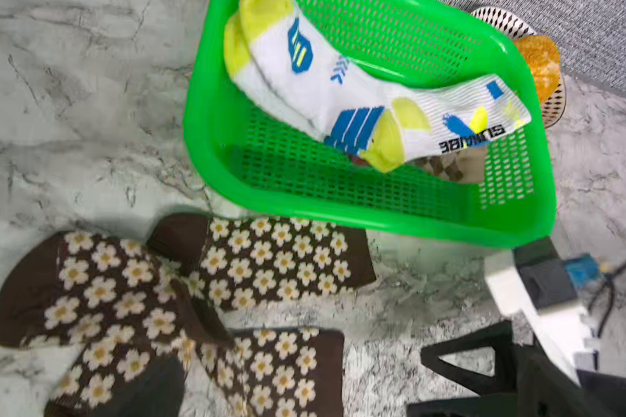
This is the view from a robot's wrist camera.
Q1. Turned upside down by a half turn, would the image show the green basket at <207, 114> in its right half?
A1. Yes

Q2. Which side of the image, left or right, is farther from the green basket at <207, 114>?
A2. Right

